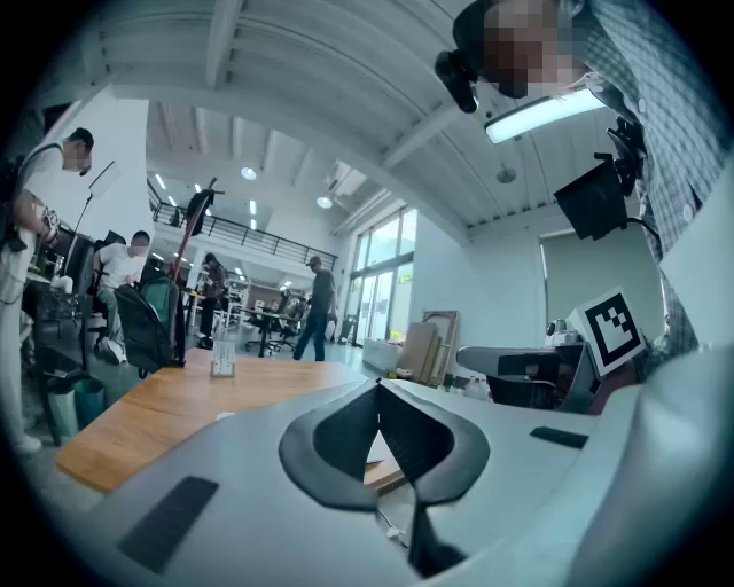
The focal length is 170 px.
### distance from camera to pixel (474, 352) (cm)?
17.1cm

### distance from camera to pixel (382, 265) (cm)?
480.9cm

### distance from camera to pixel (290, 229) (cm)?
549.7cm

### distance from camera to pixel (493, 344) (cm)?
211.5cm

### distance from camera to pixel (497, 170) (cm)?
150.2cm

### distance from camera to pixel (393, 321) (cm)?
411.4cm

